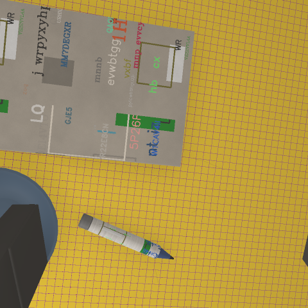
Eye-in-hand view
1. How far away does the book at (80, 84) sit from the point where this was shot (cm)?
Approx. 33.8 cm
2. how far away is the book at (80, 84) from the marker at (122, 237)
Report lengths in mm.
Approx. 187 mm
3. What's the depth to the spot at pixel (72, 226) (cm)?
Approx. 36.3 cm
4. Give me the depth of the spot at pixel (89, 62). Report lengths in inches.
Approx. 13.4 in
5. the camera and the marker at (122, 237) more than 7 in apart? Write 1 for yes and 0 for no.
1
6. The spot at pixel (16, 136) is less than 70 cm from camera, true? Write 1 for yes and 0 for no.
1
